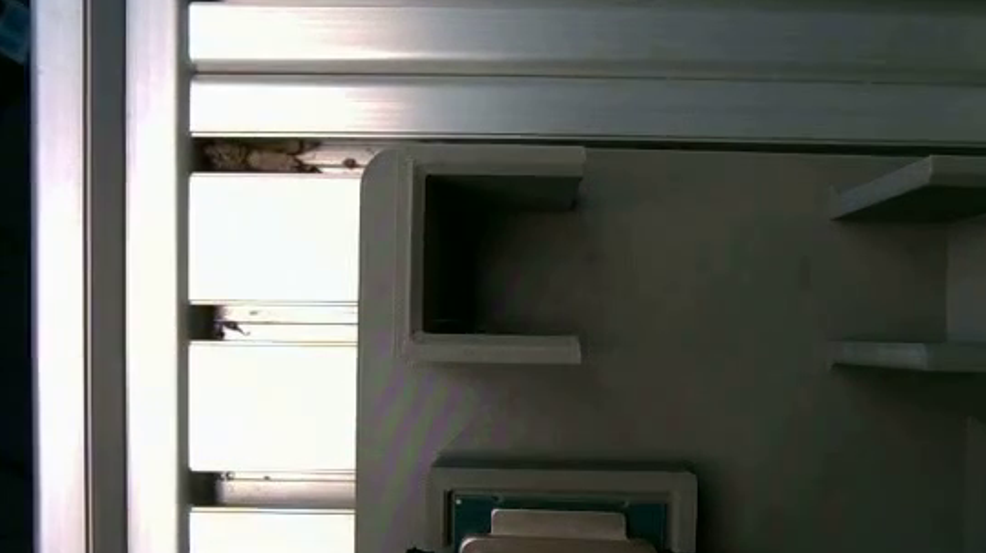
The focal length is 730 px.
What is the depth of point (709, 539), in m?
0.166
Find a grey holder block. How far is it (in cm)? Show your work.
Position in the image: (457, 192)
Edges: (473, 146), (473, 364)
Size in the image = 364 - 146 = 218 px
Actual size: about 3.9 cm
Depth = focal length * actual size / size in the image = 730 * 3.9 / 218 = 13.1 cm
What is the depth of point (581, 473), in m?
0.158
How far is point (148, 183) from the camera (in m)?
0.170
